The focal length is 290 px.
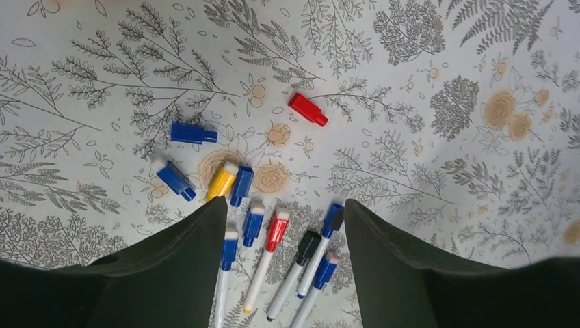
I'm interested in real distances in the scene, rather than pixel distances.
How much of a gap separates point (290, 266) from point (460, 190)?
0.21 m

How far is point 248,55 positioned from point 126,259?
18.2cm

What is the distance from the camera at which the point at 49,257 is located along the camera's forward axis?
0.23m

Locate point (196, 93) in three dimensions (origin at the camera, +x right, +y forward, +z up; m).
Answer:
(-0.071, 0.218, 0.055)

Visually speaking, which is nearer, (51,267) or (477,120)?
(51,267)

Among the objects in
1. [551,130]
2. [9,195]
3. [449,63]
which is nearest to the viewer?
[9,195]

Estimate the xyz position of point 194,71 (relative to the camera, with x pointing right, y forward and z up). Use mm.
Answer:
(-71, 213, 70)

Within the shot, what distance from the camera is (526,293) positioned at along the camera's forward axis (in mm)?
41

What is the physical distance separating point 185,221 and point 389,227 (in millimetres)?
74

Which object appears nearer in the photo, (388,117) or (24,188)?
(24,188)

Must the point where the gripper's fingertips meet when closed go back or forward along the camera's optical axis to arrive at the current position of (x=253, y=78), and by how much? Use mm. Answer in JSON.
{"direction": "forward", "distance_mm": 77}

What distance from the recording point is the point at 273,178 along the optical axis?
10.12 inches

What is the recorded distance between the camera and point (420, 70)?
0.27 m

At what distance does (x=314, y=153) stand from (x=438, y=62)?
14.2 cm

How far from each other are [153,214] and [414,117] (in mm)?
248

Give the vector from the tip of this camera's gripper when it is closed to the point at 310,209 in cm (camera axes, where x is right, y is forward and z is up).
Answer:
(2.0, 12.8, -2.1)

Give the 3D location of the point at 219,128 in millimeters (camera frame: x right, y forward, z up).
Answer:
(-57, 230, 31)

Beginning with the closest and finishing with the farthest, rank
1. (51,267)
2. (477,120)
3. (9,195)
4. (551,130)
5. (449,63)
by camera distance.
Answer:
(9,195), (51,267), (449,63), (477,120), (551,130)

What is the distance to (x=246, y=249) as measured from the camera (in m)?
0.27

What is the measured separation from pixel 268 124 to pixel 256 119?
10 mm

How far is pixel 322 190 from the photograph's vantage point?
0.28 metres

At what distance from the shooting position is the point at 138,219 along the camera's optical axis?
0.23 m

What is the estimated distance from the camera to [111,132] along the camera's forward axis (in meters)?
0.21

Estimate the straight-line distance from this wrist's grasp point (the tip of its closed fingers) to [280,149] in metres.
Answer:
0.11

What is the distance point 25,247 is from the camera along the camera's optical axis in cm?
21.8

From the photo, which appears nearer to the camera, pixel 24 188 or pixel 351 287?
pixel 24 188

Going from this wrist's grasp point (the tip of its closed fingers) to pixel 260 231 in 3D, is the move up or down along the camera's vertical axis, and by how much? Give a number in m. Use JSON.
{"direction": "down", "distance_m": 0.040}
